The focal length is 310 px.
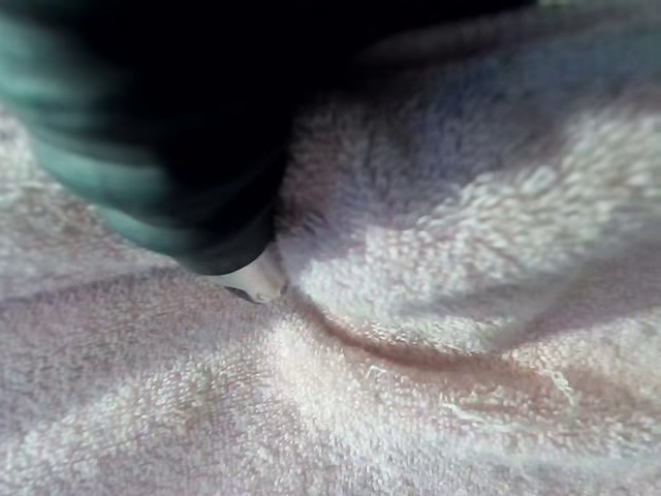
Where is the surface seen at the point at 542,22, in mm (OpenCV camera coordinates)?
(44, -48, 61)

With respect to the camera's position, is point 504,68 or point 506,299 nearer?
point 504,68

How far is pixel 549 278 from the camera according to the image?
83 millimetres

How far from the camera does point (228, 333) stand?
104 mm

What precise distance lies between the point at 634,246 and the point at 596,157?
24mm

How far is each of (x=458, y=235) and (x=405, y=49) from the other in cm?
4.6

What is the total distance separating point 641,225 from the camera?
2.64 inches

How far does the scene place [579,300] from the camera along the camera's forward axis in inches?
3.50

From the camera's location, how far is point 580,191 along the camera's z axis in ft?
0.225

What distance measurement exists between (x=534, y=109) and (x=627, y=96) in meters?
0.016

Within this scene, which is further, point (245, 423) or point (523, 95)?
point (245, 423)

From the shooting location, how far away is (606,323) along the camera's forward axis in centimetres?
9.1

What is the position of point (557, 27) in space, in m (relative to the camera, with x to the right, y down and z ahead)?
(0.047, -0.046, 0.061)

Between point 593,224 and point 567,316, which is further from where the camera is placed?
point 567,316

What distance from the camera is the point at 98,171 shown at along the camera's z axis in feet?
0.208

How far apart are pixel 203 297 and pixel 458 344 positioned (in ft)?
0.271

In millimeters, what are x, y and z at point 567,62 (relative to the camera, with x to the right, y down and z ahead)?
(51, -41, 64)

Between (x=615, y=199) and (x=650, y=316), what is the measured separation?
45mm

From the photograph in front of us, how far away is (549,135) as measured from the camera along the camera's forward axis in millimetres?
68

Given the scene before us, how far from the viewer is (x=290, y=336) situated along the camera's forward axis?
95 millimetres

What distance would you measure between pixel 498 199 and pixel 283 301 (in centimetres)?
6.2
